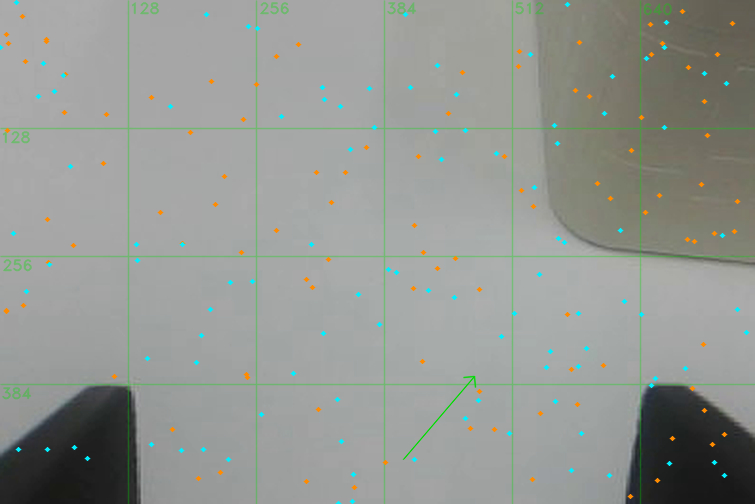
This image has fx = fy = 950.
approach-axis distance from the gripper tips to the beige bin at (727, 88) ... 25.7 centimetres
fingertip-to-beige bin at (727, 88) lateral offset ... 13.8 centimetres to the right
